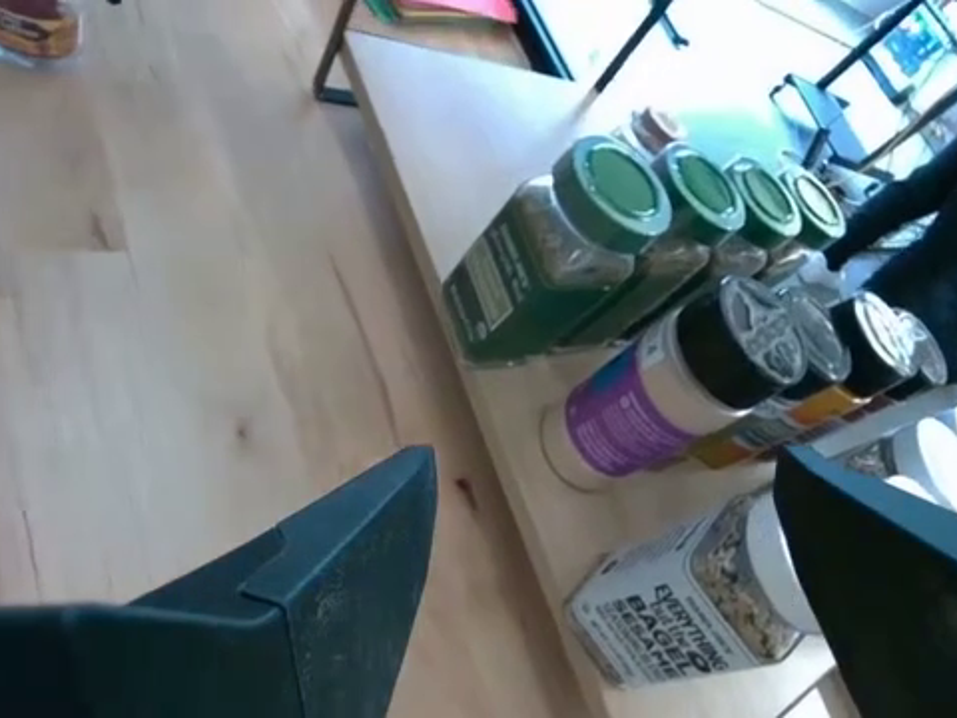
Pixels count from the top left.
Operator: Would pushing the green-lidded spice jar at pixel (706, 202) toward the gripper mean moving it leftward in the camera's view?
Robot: yes
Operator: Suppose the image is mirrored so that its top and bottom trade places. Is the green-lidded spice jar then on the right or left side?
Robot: right
